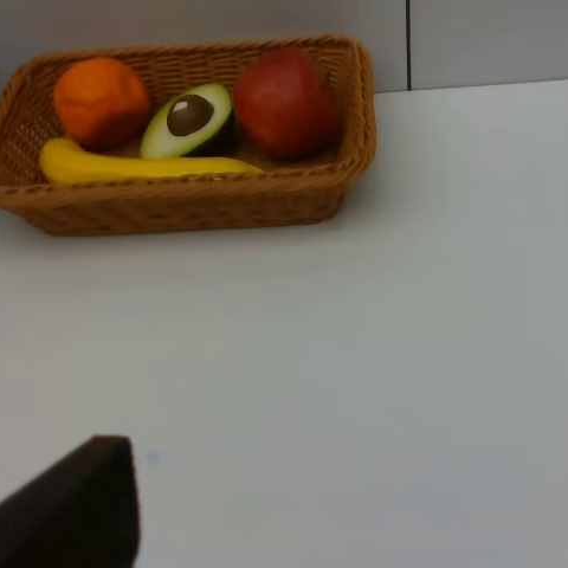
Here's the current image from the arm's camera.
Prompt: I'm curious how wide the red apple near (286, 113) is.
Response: 0.068 m

